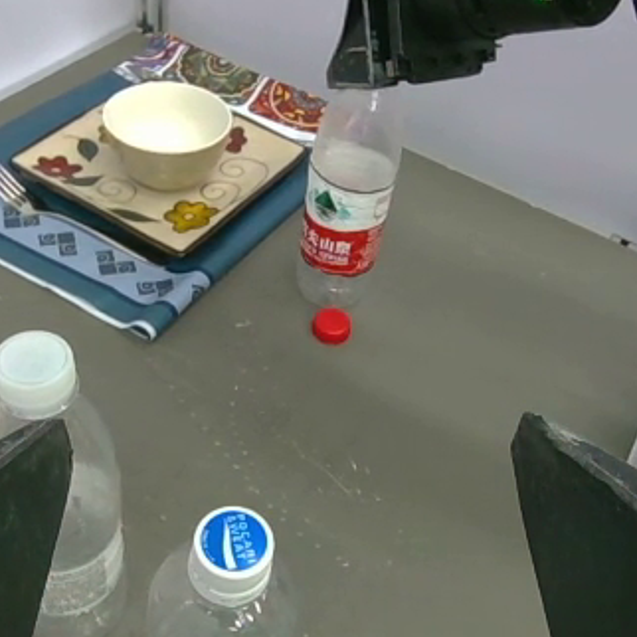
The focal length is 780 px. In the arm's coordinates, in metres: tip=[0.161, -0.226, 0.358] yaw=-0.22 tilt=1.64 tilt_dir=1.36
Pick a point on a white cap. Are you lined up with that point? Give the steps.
White cap: pixel (32, 364)
Spot straight below the gripper: below the image
Error right in the image ≈ -0.092 m
Error up in the image ≈ 0.115 m
Image right, in the arm's axes = (cos(yaw), sin(yaw)) = (cos(-0.22), sin(-0.22)) = (0.976, -0.218)
Image up, in the arm's axes = (-sin(yaw), cos(yaw)) = (0.218, 0.976)
Move = error right * image right + error up * image up = -0.092 * (0.976, -0.218) + 0.115 * (0.218, 0.976) = (-0.065, 0.132) m
Target = tip + move = (0.161, -0.226) + (-0.065, 0.132) = (0.096, -0.094) m
Length of the move = sqrt((-0.065)^2 + 0.132^2) = 0.147 m
Lined up (within 0.02 m)? 0.147 >= 0.02, so no
